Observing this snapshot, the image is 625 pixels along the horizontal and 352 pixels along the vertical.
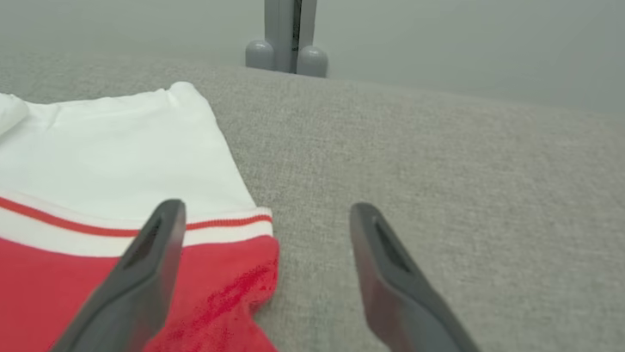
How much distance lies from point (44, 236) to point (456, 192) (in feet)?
0.543

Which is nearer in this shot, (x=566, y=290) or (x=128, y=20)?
(x=566, y=290)

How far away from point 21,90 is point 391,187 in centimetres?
20.9

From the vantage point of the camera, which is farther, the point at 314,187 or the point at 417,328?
the point at 314,187

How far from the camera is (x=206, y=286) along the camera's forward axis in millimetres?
127

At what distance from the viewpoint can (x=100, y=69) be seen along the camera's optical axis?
0.255 m

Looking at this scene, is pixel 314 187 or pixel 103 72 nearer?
pixel 314 187

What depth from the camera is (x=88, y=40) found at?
0.582 metres

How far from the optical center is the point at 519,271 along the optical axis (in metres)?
0.159

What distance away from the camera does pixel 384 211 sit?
0.575 ft

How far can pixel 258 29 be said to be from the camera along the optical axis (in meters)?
0.541

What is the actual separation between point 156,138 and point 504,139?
0.581ft

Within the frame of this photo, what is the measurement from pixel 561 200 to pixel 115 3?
565mm

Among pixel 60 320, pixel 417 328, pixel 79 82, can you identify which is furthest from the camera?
pixel 79 82

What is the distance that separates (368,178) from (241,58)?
0.430m

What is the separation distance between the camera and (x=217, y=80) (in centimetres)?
25.8

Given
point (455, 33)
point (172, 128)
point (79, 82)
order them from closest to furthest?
1. point (172, 128)
2. point (79, 82)
3. point (455, 33)

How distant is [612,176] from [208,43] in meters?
0.487

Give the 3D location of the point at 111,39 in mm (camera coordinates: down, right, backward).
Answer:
(-196, -286, -579)

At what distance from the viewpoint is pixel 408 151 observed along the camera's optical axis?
20.9 centimetres

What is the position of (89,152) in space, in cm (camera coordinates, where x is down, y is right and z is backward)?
(-1.1, -10.2, -18.4)

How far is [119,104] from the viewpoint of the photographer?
216mm

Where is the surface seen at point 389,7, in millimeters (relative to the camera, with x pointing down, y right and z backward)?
(-196, 88, -503)
